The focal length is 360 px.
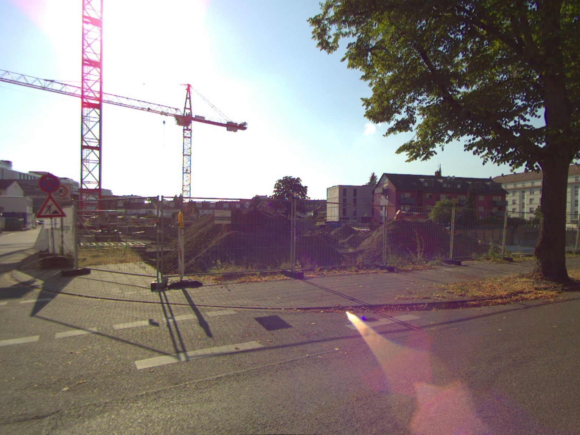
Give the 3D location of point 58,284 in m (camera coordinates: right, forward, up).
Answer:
(-5.32, 8.11, -1.47)

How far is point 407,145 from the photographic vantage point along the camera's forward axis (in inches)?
570

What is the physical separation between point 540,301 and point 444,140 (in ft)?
20.5

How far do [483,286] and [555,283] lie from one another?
236 centimetres

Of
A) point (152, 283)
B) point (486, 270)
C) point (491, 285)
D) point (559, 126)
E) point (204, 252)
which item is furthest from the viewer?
point (204, 252)

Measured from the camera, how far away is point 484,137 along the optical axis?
32.2 feet

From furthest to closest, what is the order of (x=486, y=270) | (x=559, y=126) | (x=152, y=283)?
(x=486, y=270) → (x=559, y=126) → (x=152, y=283)

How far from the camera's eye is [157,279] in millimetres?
7848

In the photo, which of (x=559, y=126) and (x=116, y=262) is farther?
(x=116, y=262)

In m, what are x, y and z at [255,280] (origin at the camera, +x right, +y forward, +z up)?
(-0.84, 8.64, -1.48)

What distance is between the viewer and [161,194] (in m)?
8.18

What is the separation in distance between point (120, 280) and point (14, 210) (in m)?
66.1

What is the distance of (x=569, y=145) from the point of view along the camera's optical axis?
9.93 m

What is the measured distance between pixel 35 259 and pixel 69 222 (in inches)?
150

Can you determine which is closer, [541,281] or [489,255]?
[541,281]

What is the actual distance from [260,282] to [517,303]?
5413 mm

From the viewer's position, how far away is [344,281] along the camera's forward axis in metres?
8.71

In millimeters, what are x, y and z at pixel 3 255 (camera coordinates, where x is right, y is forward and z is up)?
(-11758, 14442, -1483)

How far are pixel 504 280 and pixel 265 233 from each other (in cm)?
925

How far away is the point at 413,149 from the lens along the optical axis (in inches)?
585

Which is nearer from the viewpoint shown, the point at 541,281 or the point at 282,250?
the point at 541,281

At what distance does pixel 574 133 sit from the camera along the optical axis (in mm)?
9312

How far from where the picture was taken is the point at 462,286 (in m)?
8.32
